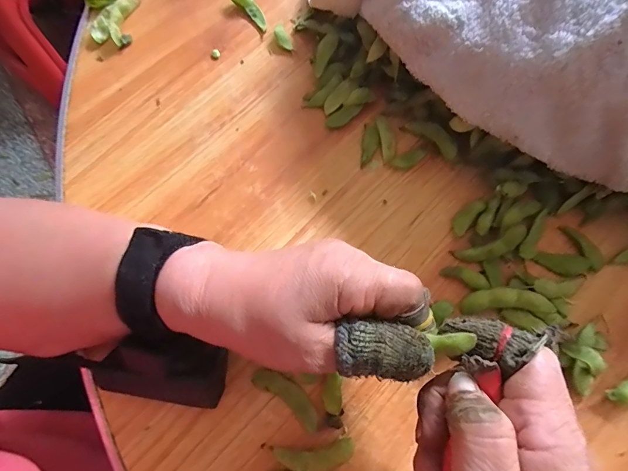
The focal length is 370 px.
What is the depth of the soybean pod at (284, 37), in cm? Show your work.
Edge pixels: (275, 26), (292, 51)
Physical span ≈ 2.6 cm
Span in pixels = √((292 - 275)² + (51 - 26)²) = 30 px
Depth = focal length × physical span / span in pixels = 370 × 2.6 / 30 = 32.1 cm
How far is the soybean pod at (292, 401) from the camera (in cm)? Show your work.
Edge pixels: (256, 370), (318, 424)
Physical span ≈ 5.2 cm
Span in pixels = √((318 - 256)² + (424 - 370)²) = 82 px
Depth = focal length × physical span / span in pixels = 370 × 5.2 / 82 = 23.5 cm
